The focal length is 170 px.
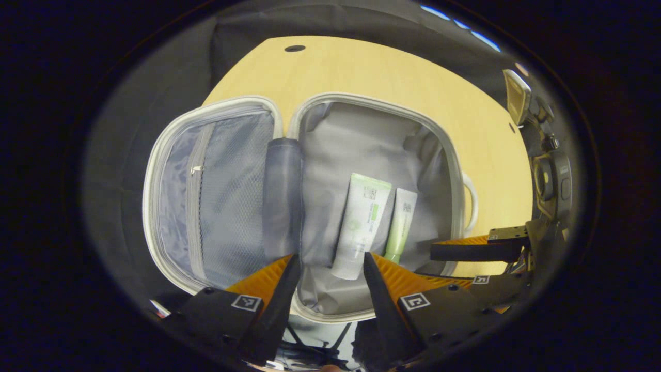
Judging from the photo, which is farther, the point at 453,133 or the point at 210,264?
the point at 453,133

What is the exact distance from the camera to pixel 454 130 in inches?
10.61

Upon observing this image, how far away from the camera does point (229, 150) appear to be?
0.597 ft

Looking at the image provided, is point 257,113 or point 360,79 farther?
point 360,79

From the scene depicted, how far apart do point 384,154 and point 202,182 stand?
27.6 centimetres

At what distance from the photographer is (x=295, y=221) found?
0.166 m

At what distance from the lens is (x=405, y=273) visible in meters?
0.102

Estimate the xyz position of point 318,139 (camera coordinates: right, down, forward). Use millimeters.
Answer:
(-15, -78, 220)

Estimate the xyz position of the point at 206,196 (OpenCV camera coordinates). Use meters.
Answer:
(-0.163, 0.010, 0.175)

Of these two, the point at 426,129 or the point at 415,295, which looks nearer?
the point at 415,295

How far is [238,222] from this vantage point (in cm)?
17.4

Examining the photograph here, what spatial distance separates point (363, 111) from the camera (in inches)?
8.10

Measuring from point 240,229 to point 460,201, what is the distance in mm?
293

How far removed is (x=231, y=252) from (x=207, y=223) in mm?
53

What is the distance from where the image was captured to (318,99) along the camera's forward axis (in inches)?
7.07

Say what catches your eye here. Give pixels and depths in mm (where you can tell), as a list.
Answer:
- wooden table [361, 67]: 271 mm
- slimmer green tube [400, 225]
- larger white-and-green tube [360, 221]
- small grey-lined suitcase [361, 134]: 239 mm

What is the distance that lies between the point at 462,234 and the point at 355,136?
23.3cm

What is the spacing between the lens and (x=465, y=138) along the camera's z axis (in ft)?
0.888
